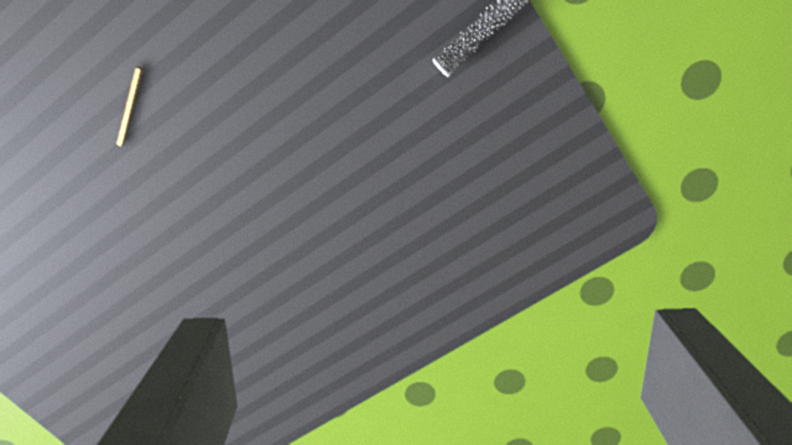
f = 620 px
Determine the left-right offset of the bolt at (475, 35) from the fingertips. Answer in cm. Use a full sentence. Relative to the jaws, the side-to-side position of the bolt at (475, 35) is 3.2 cm to the right.
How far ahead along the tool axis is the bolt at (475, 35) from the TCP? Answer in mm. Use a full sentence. Measured along the approach axis, the fingertips are short of the bolt at (475, 35) by 209 mm.
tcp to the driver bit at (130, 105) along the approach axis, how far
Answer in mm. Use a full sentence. To be level with the driver bit at (130, 105), the gripper must still advance 225 mm.
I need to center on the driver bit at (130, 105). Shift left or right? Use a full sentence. Measured against the claw, the driver bit at (130, 105) lies left.
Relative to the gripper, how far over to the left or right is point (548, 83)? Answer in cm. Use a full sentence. The left/right gap between the gripper fingers and point (548, 83) measures 7.2 cm to the right.
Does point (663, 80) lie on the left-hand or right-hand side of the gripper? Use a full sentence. Relative to my fingers, point (663, 80) is on my right.
